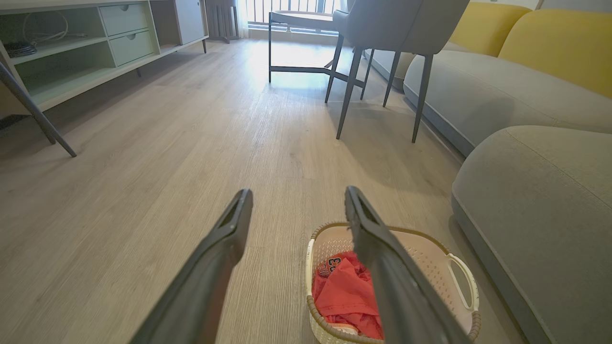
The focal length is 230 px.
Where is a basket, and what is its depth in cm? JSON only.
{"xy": [330, 242], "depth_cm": 54.5}
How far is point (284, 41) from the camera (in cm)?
324.2
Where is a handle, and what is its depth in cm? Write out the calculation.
Location: (472, 307)
Endpoints: (454, 255), (476, 310)
Apparent span = √((476 - 454)² + (310 - 255)²) = 59 px
True span ≈ 10.2 cm
Depth = focal length · true span / apparent span = 230 · 10.2 / 59 = 39.8 cm
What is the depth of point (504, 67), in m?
1.127
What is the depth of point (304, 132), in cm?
121.9
